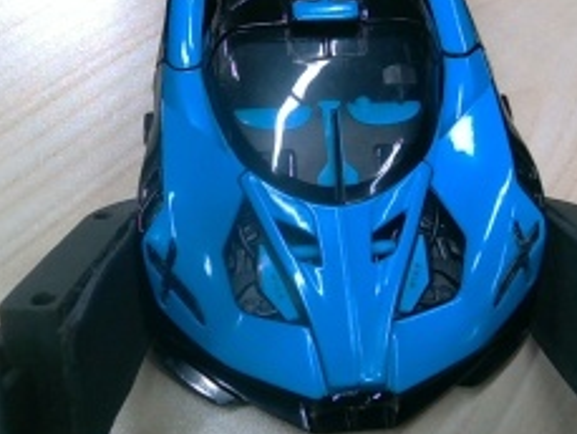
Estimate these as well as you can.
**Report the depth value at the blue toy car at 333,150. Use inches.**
3.3 inches or so.

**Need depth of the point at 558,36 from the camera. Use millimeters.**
It's about 141 millimeters away.

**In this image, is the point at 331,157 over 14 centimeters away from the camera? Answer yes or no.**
no

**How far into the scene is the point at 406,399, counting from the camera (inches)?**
About 3.0 inches.

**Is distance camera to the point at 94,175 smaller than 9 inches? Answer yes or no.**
yes

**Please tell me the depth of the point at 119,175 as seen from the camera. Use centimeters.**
12.0 centimeters from the camera.

